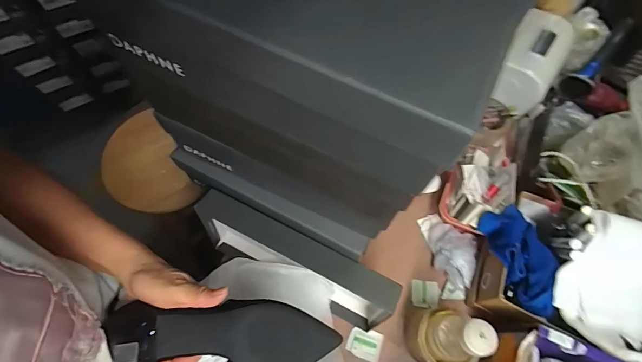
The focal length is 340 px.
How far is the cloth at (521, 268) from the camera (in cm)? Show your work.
Edge pixels: (501, 210), (551, 316)
Actual size ≈ 17.8 cm
Size in the image = √((551 − 501)² + (316 − 210)²) = 117 px
Distance from the camera = focal length × actual size ÷ size in the image = 340 × 17.8 ÷ 117 = 51.7 cm
